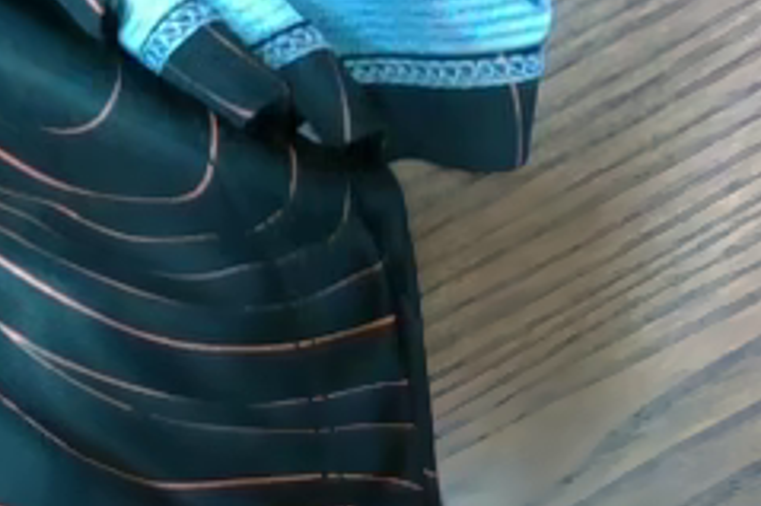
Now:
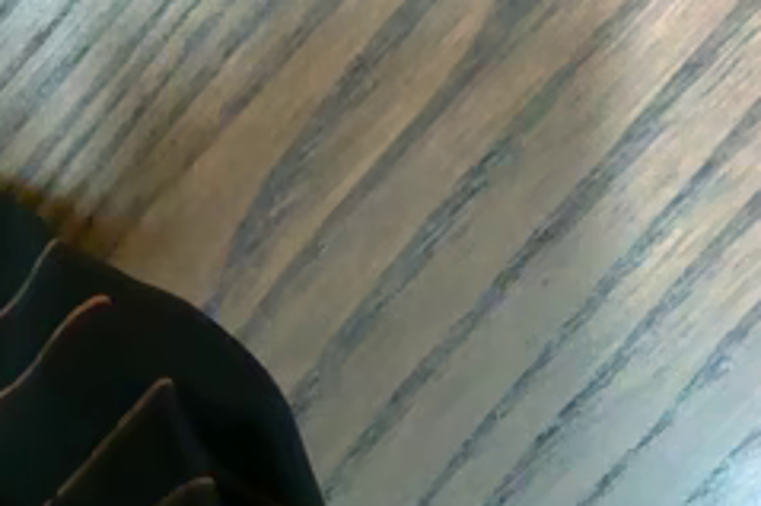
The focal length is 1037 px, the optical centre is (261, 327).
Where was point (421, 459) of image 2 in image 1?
out of view
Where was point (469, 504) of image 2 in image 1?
out of view
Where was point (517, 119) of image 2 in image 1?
out of view
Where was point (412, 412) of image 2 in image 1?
out of view
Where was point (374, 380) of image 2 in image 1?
out of view
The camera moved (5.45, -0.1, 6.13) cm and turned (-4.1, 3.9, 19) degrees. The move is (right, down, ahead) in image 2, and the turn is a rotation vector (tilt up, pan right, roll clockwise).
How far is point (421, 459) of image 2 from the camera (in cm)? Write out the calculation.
Same point in image 1: out of view, so can't triangulate
Depth by eye ≈ 14.1 cm
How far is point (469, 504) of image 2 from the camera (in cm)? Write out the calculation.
Same point in image 1: out of view, so can't triangulate
Depth by eye ≈ 14.2 cm
